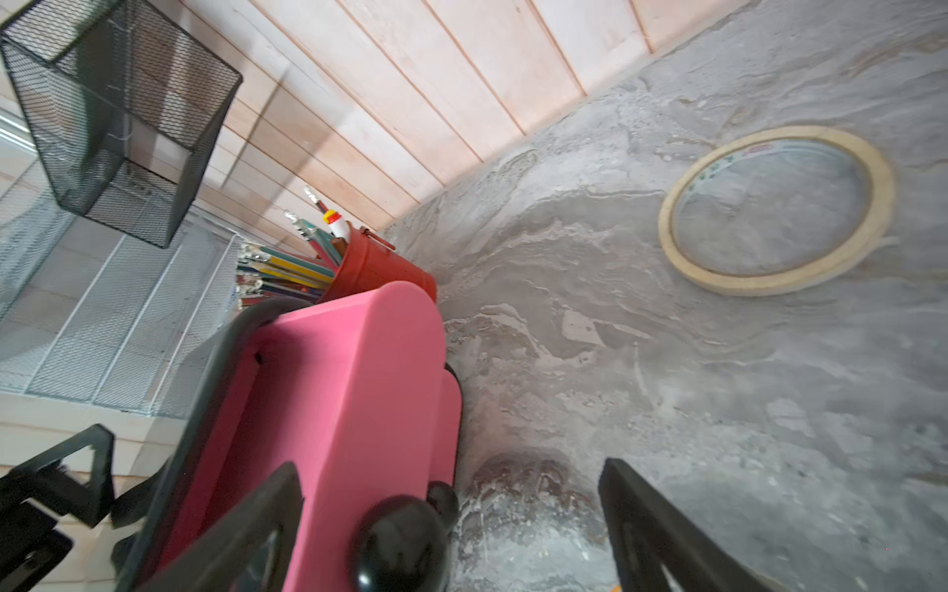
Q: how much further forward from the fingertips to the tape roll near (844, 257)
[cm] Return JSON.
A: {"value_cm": 7.5}
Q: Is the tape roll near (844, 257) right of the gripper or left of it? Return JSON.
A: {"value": "right"}
